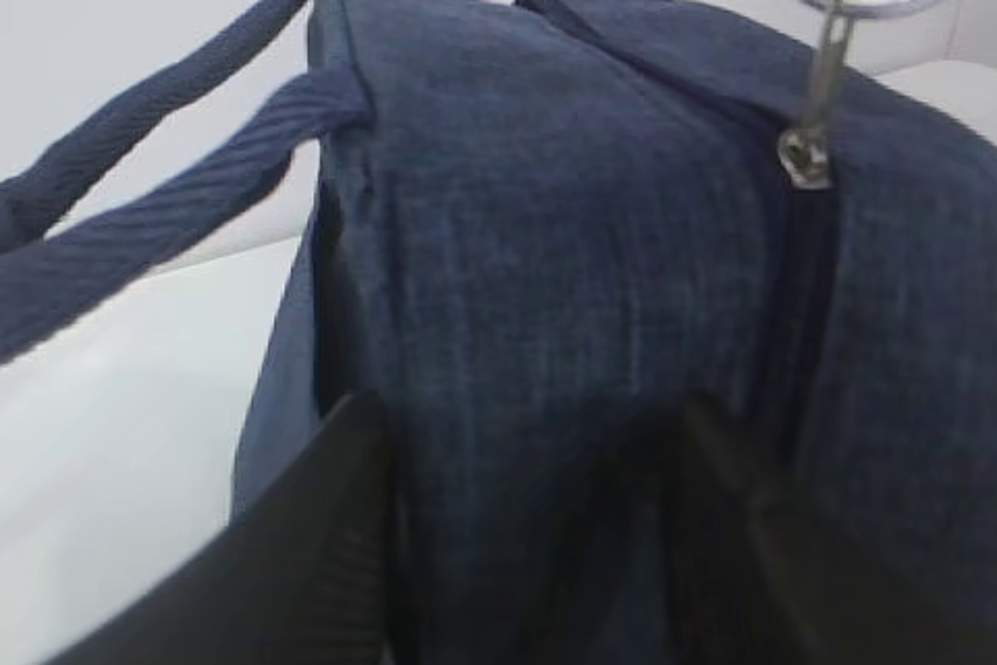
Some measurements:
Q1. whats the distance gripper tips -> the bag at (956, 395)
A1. Close to 4.8 centimeters.

